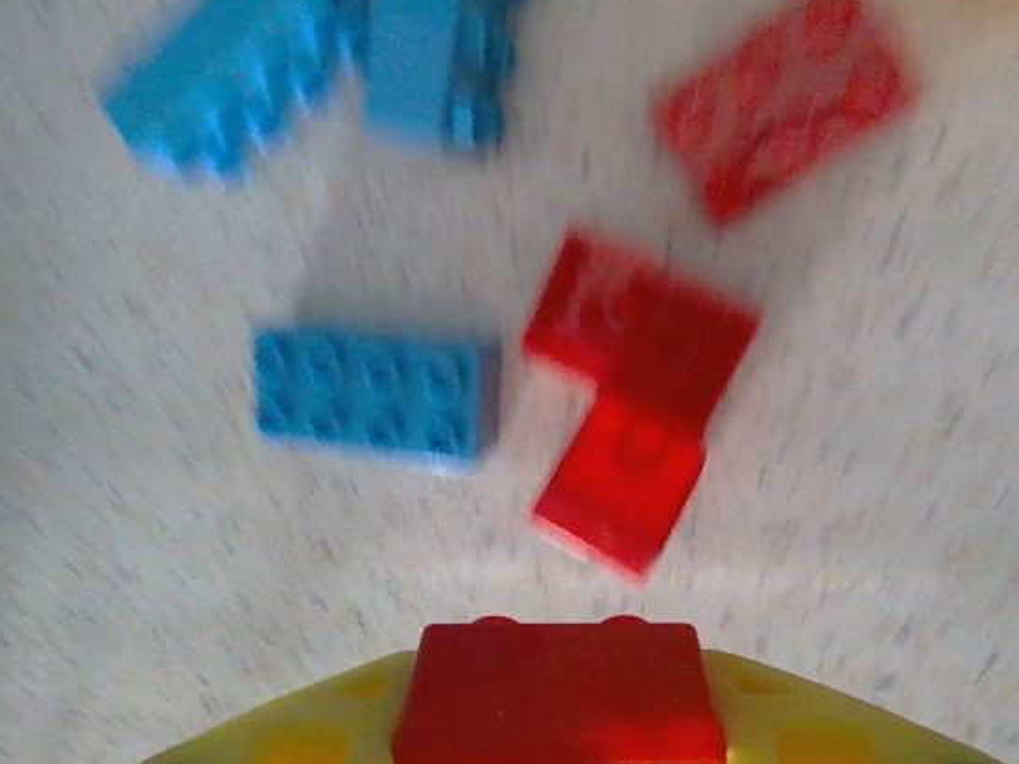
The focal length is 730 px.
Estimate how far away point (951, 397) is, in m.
0.172
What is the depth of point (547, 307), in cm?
16.7
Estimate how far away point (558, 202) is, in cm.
18.3
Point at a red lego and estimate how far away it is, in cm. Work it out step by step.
Location: (815, 80)
Opposite edges: (744, 41), (820, 161)
Apparent size = √((820 - 744)² + (161 - 41)²) = 142 px
Physical size ≈ 2.9 cm
Depth = focal length × physical size / apparent size = 730 × 2.9 / 142 = 14.9 cm
